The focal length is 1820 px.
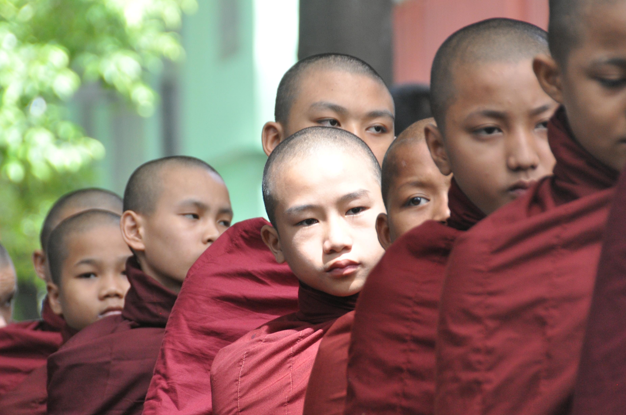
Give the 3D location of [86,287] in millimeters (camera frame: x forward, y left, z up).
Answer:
(7283, 903, -321)

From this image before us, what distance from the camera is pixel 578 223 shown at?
8.13 feet

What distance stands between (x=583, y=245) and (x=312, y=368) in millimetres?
1311

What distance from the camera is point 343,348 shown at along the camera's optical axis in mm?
3629

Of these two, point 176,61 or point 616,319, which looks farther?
point 176,61

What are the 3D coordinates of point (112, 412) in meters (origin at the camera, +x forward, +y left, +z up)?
(5.88, 0.65, -0.66)

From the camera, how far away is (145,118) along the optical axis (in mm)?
27437

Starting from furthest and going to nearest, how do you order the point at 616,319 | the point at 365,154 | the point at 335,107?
1. the point at 335,107
2. the point at 365,154
3. the point at 616,319

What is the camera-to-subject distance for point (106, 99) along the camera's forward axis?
93.4 ft

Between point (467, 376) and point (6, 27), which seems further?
point (6, 27)

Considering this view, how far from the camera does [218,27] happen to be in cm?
2322

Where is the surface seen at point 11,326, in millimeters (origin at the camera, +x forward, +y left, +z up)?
(7897, 1308, -516)

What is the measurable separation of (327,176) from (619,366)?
7.64ft

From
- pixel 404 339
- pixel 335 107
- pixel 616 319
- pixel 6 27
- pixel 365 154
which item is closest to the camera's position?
pixel 616 319

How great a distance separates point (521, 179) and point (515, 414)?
0.79 meters

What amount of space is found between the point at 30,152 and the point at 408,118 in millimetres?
6629

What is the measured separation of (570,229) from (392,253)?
0.60 meters

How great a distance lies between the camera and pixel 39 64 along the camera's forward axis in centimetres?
1470

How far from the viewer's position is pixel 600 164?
2.61m

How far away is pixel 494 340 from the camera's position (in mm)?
2463

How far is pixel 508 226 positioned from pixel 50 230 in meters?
6.40

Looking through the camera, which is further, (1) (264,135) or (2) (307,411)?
(1) (264,135)

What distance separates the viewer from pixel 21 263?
716 inches
